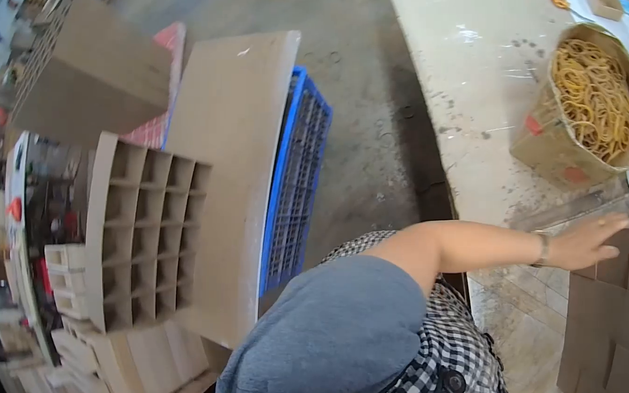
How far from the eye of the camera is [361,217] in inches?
51.09

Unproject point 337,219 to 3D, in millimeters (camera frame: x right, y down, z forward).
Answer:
(106, 109, 1342)

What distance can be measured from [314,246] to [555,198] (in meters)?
1.086

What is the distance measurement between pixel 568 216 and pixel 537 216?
91mm

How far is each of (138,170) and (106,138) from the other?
0.132m

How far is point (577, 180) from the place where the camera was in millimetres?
397

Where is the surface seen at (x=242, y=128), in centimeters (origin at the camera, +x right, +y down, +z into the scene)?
(-26.8, -23.9, 100.5)

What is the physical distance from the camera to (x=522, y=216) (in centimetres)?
49.9

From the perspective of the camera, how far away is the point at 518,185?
0.505 meters

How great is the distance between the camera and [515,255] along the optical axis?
307 mm

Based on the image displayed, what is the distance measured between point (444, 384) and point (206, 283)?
0.985 metres

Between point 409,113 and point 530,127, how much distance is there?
0.894 m

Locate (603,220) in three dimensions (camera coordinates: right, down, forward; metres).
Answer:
(0.411, 0.051, 0.257)

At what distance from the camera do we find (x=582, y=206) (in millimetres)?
446

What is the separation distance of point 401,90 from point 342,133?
0.361 meters

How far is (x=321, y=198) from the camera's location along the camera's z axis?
53.86 inches

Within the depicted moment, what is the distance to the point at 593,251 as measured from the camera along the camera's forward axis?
0.257 meters

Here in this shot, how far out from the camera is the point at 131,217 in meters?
0.676
